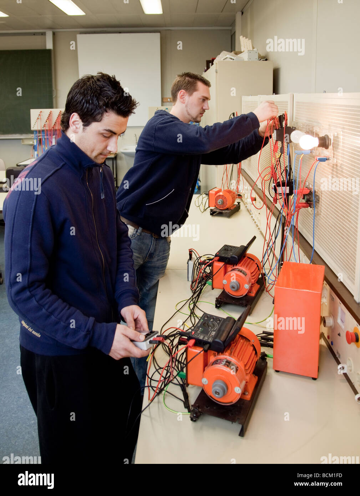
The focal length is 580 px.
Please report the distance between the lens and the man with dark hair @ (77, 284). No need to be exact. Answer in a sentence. Measured from the camera, the man with dark hair @ (77, 284) is 1.6 m away.
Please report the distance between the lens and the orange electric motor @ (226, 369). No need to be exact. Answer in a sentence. The distance between the camera and the orange electric motor @ (226, 369) comes out to 1.5 m.
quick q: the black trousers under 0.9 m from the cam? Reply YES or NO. NO
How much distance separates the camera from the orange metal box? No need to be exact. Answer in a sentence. From the viewpoint of this photo, the orange metal box is 1.6 m away.
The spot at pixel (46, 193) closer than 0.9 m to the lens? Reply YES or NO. NO
